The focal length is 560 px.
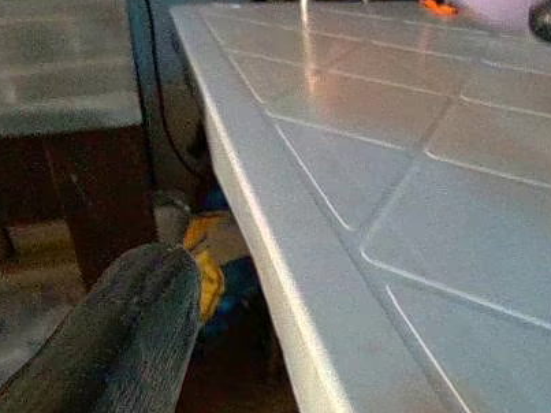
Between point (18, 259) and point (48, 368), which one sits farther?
point (18, 259)

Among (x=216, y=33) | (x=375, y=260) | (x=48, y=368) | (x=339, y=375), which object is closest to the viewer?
(x=48, y=368)

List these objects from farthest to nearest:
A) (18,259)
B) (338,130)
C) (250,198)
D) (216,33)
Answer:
1. (18,259)
2. (216,33)
3. (338,130)
4. (250,198)

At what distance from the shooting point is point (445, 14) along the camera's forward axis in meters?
0.624

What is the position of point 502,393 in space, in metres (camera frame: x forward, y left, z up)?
(0.143, -0.063, -0.052)

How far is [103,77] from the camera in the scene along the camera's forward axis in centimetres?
40.4

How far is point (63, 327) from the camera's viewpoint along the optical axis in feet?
0.245

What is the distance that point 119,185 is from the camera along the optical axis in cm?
40.4

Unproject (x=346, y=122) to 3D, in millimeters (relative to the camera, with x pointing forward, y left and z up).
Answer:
(327, -43, 50)

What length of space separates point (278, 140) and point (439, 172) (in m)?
0.091

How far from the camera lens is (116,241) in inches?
16.98

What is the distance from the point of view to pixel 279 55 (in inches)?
18.25

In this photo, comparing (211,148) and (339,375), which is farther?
(211,148)

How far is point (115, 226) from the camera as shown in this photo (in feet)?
1.388

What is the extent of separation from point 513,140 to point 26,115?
29.1 centimetres

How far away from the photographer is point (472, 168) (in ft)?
0.886

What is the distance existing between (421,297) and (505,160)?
5.16 inches

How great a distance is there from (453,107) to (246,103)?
0.133 m

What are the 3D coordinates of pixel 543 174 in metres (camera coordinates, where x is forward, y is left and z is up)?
(0.262, -0.134, 0.017)

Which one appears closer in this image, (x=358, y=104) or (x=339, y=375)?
(x=339, y=375)

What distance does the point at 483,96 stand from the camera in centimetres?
37.2

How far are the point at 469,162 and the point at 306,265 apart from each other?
0.402 feet

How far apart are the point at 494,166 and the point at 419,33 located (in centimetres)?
30.4
